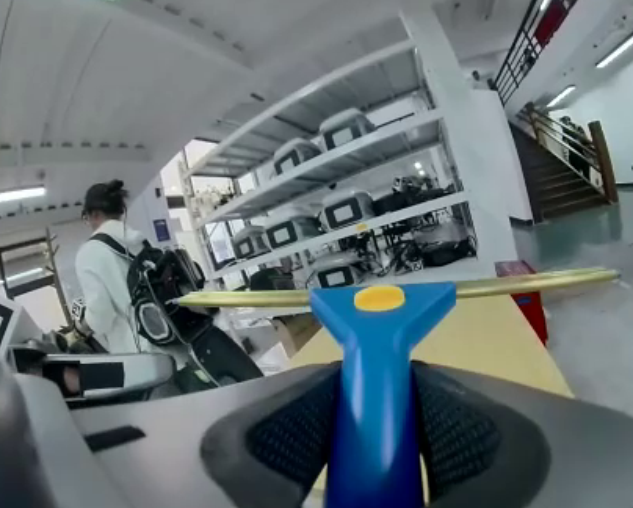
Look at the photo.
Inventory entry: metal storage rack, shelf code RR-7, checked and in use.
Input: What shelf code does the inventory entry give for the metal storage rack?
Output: The shelf code given for the metal storage rack is RR-7.
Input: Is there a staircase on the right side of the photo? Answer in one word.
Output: Yes
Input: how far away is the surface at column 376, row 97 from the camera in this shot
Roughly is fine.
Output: Around 1.5 m.
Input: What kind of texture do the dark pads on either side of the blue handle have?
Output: They have a fine, mesh-like textured surface.
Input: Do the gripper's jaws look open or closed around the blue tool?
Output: Closed on the blue tool
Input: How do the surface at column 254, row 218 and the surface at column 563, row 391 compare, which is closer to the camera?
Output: The surface at column 563, row 391.
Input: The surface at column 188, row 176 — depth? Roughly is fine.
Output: 1.9 m or so.
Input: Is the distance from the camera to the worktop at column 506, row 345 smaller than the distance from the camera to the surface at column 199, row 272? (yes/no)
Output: yes
